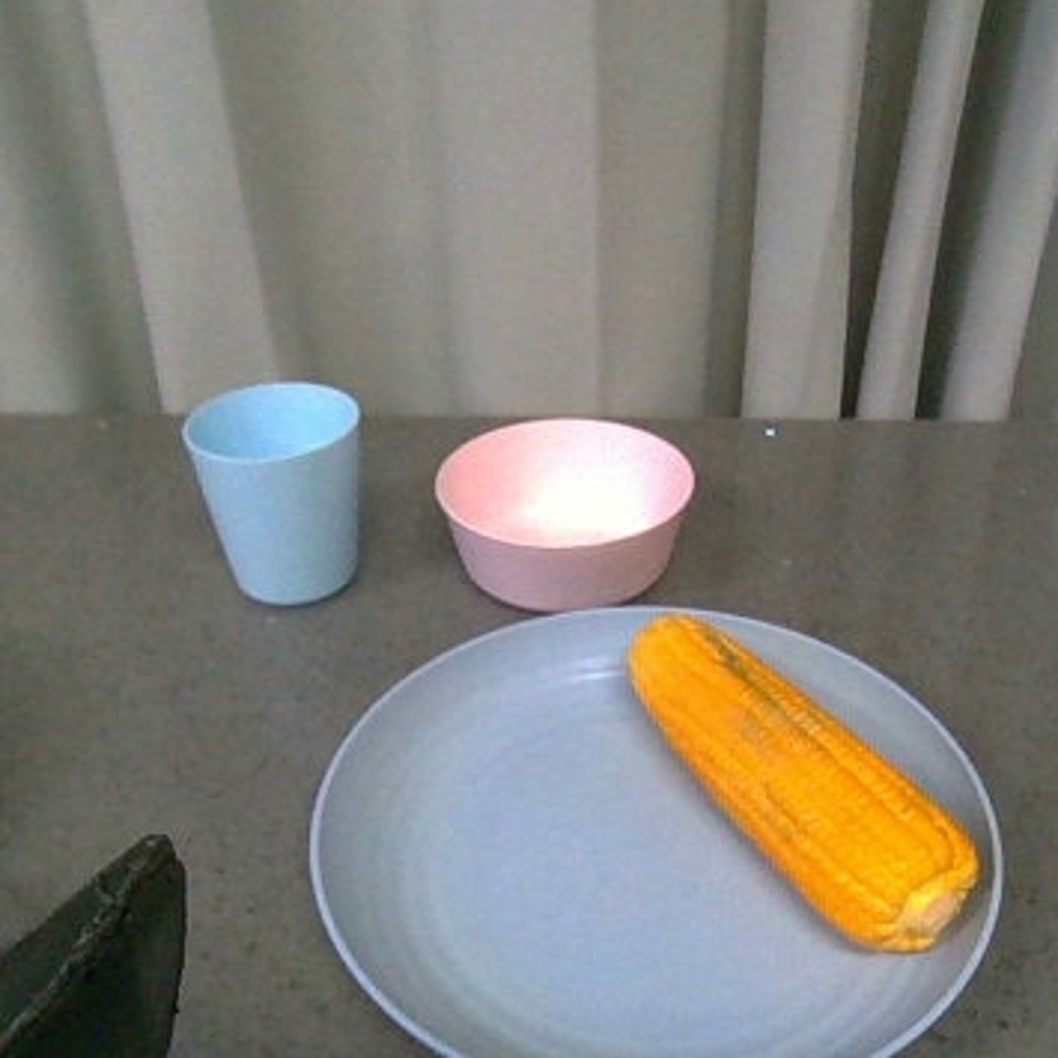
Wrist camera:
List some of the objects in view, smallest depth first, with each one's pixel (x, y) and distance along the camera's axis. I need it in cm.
1. yellow corn cob: [844, 827], 36.5 cm
2. light blue cup: [275, 463], 49.0 cm
3. pink bowl: [558, 514], 60.0 cm

